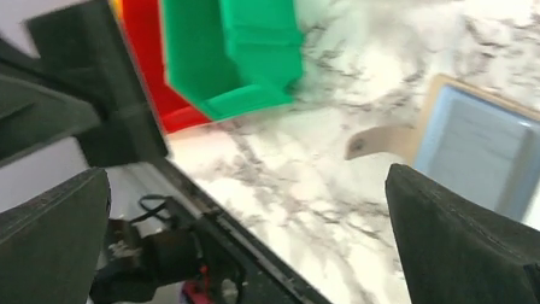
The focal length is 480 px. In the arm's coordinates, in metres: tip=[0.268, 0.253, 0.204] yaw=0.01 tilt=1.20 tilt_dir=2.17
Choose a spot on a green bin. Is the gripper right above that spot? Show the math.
Green bin: at (232, 35)
Where the gripper would land: (529, 149)
Gap right in the image ~ -0.187 m
Gap up in the image ~ 0.082 m
Image right, in the arm's axes = (cos(yaw), sin(yaw)) = (cos(0.01), sin(0.01)) = (1.000, 0.010)
Image up, in the arm's axes = (-sin(yaw), cos(yaw)) = (-0.010, 1.000)
Move = gap right * image right + gap up * image up = -0.187 * (1.000, 0.010) + 0.082 * (-0.010, 1.000) = (-0.188, 0.080) m
New position = tip + move = (0.268, 0.253) + (-0.188, 0.080) = (0.080, 0.333) m
Distance to move = sqrt((-0.188)**2 + 0.080**2) = 0.204 m
Lined up (within 0.02 m)? 0.204 >= 0.02, so no
